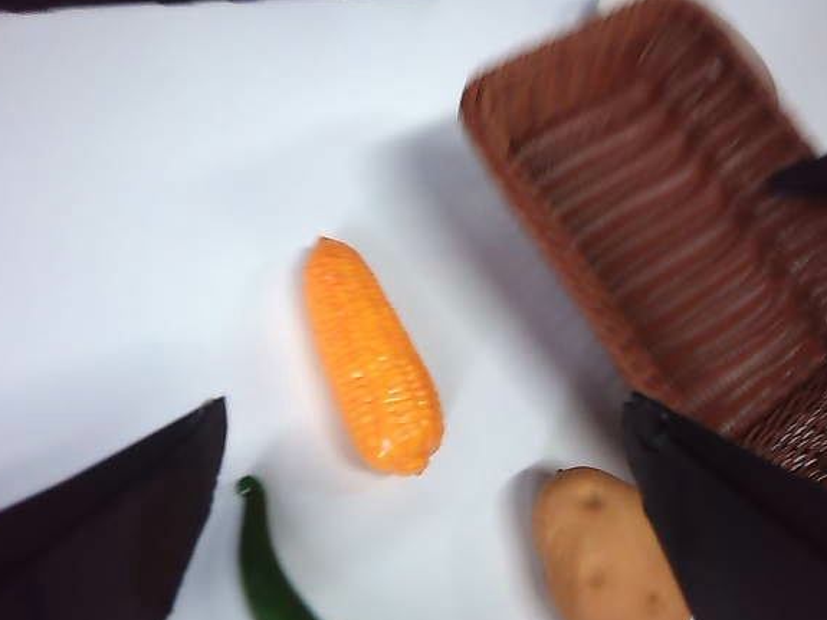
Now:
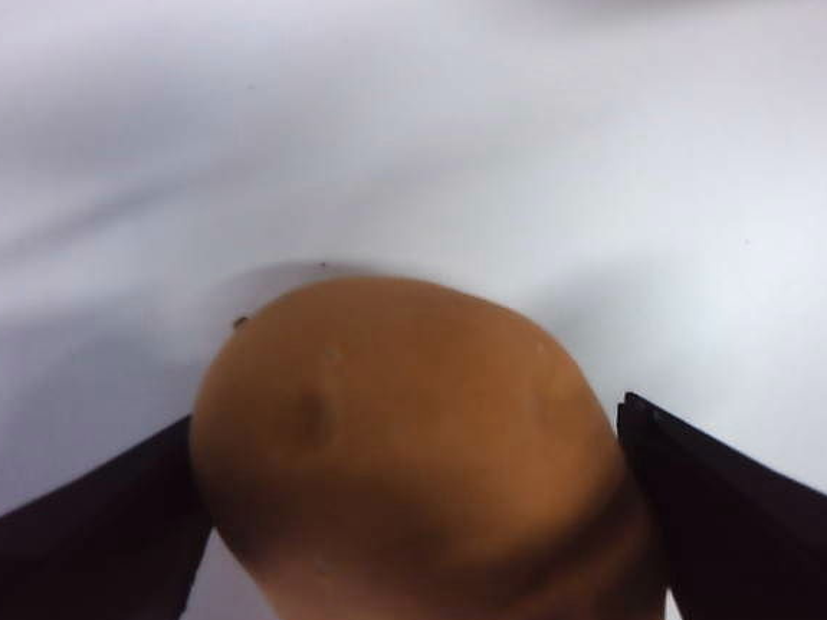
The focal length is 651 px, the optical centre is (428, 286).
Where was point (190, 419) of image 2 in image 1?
on the gripper
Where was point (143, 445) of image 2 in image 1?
on the gripper
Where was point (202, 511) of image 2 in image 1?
on the gripper
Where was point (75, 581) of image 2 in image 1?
on the gripper
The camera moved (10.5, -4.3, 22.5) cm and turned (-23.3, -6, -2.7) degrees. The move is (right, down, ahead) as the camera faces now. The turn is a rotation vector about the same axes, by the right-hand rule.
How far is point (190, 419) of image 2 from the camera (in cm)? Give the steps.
Same point in image 1: it moves with the camera, so can't triangulate
Depth ~ 11.5 cm
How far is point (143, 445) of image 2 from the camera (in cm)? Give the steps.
Same point in image 1: it moves with the camera, so can't triangulate
Depth ~ 10.7 cm
